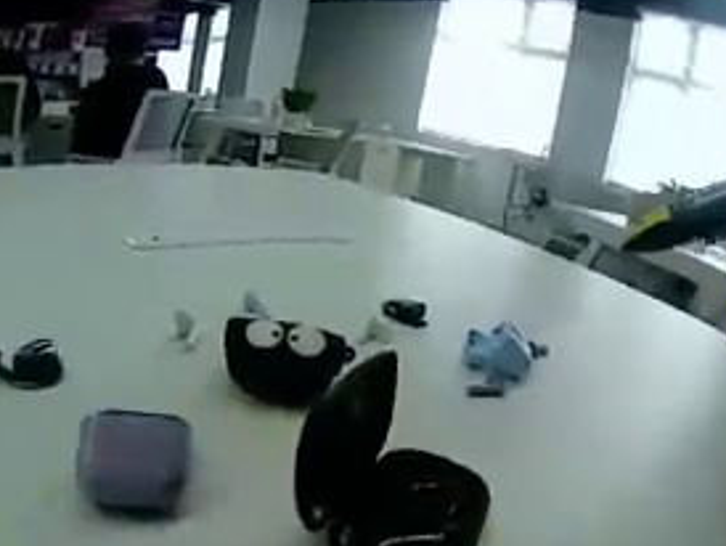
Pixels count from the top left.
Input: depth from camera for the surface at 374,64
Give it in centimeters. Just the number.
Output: 626.1
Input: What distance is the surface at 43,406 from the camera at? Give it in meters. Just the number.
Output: 0.249
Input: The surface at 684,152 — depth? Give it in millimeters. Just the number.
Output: 4154
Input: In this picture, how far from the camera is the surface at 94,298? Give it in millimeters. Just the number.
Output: 392
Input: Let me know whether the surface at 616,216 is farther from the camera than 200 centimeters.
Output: Yes.
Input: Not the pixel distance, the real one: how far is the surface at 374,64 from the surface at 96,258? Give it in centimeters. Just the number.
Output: 628.4
